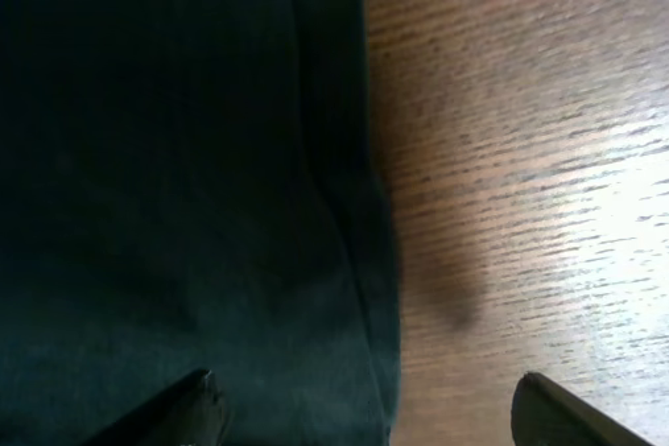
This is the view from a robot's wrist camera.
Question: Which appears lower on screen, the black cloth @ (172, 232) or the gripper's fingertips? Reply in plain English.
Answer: The gripper's fingertips are lower in the shot.

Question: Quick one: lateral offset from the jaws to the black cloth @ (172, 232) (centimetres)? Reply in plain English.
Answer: Something like 4 centimeters to the left.

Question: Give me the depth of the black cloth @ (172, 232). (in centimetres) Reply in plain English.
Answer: Roughly 10 centimeters from the viewpoint.

